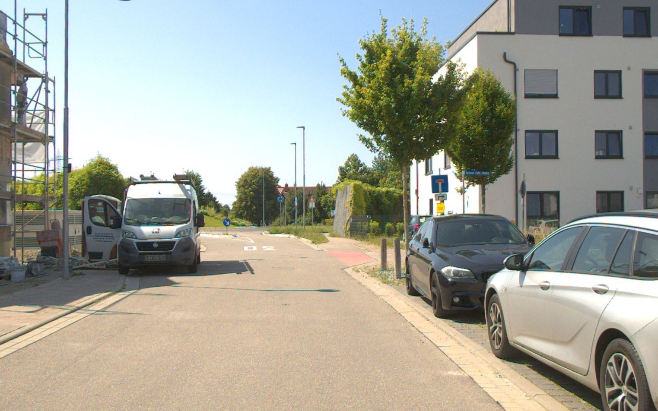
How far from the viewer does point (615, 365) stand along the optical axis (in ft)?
16.0

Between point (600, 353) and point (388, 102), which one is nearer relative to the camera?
point (600, 353)

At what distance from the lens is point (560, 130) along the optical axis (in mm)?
34310

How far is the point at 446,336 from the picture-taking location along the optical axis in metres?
8.82

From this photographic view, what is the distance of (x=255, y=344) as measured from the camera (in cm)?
826

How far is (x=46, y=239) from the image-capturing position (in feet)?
74.1

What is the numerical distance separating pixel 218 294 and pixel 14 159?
14193 millimetres

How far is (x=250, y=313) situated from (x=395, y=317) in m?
2.24

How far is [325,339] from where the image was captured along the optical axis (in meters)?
8.73

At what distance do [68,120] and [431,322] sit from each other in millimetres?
10325

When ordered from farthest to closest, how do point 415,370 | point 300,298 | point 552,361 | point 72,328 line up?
point 300,298, point 72,328, point 415,370, point 552,361

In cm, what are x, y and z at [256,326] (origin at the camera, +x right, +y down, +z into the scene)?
(-100, 159, 962)

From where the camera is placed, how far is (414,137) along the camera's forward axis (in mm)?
17237

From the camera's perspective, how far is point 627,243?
5069 mm

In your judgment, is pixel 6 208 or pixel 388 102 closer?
pixel 388 102

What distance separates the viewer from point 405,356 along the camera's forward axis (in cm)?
764

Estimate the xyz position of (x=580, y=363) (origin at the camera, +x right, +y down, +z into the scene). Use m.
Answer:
(1.94, 1.16, 5.39)

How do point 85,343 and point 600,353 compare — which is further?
point 85,343

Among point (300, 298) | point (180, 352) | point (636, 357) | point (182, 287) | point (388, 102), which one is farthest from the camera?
point (388, 102)

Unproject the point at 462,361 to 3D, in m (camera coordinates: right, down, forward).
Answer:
(1.41, 1.58, 7.40)

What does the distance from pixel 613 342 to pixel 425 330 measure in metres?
4.37

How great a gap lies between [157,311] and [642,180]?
2985 cm

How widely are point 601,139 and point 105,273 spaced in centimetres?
2574
